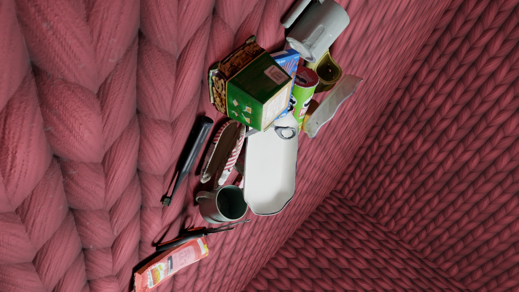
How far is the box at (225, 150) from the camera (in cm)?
78.4
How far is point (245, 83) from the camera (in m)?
0.59
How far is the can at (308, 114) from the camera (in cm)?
115.0
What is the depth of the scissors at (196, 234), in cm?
86.8
